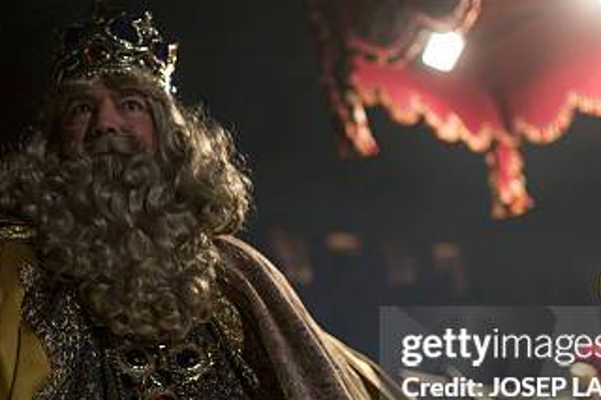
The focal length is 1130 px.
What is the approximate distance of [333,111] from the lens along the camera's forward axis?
236 inches

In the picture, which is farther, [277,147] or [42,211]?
[277,147]

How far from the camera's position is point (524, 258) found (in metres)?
6.68

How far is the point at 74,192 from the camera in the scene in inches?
85.7

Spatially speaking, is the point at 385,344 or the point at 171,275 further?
the point at 385,344

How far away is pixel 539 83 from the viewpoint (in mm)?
6642

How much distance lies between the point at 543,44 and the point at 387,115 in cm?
103

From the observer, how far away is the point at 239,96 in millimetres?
5967

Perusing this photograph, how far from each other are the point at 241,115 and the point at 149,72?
362 centimetres

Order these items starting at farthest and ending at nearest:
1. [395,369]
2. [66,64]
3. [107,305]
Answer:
[395,369] → [66,64] → [107,305]

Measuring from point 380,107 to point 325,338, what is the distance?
480 centimetres

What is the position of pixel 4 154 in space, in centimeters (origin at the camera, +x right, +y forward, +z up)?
(-65, 249, 10)

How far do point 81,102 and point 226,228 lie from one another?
1.32 feet

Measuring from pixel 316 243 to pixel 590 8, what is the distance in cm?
207

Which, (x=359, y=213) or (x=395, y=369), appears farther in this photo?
(x=359, y=213)

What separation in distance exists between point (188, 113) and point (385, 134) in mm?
4577

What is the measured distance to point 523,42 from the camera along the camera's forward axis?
660 centimetres

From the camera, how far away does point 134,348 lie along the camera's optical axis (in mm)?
2074

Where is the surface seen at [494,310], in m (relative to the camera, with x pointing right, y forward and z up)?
(0.64, 3.73, -0.37)

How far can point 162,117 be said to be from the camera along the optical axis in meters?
2.38

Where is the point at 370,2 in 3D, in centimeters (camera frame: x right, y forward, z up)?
(36, 588, 102)

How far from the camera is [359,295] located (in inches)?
256

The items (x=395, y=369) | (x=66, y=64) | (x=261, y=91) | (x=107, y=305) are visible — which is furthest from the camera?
(x=261, y=91)
